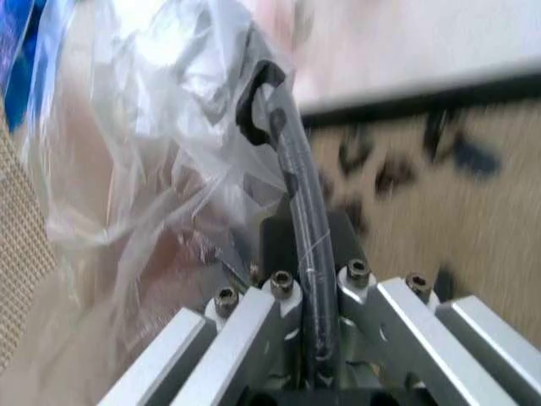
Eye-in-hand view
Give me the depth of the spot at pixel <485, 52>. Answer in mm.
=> It's about 357 millimetres away.
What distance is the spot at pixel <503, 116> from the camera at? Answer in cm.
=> About 39.9 centimetres from the camera.
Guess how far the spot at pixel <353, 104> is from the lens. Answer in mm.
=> Roughly 480 millimetres from the viewpoint.
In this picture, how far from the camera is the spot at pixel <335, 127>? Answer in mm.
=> Close to 523 millimetres.
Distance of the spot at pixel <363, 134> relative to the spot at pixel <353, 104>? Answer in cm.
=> Around 5.2 centimetres, point to point.
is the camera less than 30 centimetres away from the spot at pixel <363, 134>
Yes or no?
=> No
